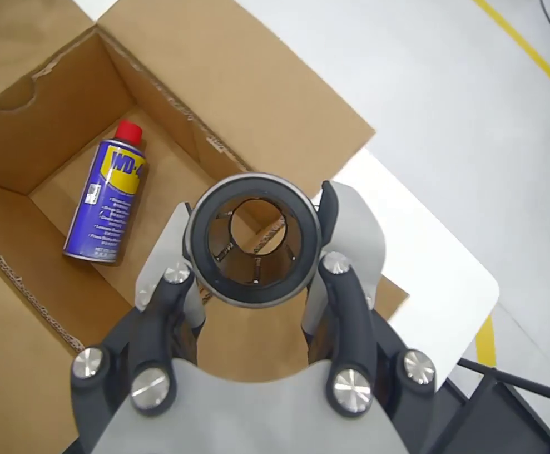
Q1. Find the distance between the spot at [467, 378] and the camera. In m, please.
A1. 1.182 m

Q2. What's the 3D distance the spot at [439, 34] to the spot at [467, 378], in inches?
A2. 69.6 in

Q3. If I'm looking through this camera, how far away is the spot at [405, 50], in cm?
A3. 132.6 cm

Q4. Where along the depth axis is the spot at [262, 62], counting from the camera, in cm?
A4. 26.1 cm

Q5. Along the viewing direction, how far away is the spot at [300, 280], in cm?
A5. 10.0 cm

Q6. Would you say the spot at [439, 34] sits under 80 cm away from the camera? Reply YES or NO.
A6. NO

